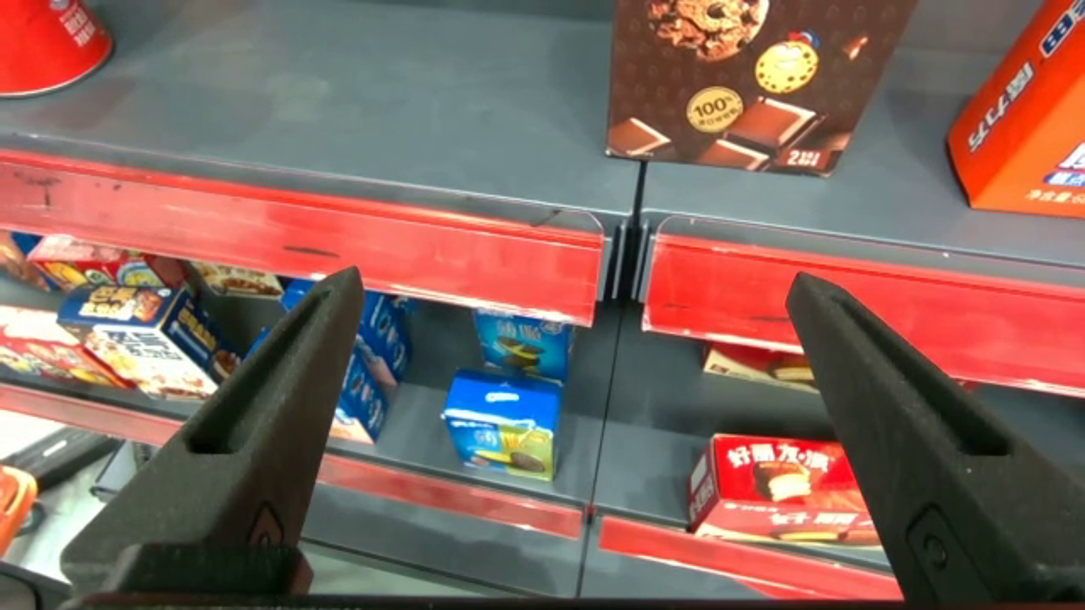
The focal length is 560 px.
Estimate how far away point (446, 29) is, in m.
0.297
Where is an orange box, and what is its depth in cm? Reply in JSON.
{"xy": [1019, 127], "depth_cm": 18.3}
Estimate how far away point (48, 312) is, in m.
0.553
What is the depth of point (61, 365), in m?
0.623
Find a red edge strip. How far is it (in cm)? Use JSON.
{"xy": [789, 576], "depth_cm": 52.8}
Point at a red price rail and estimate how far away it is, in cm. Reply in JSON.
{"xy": [967, 273], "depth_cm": 19.3}
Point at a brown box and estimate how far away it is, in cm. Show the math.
Location: (743, 75)
Edges: (611, 88), (873, 88)
Size in the image = 873 - 611 = 262 px
Physical size ≈ 8.9 cm
Depth = focal length · physical size / size in the image = 560 · 8.9 / 262 = 19.0 cm
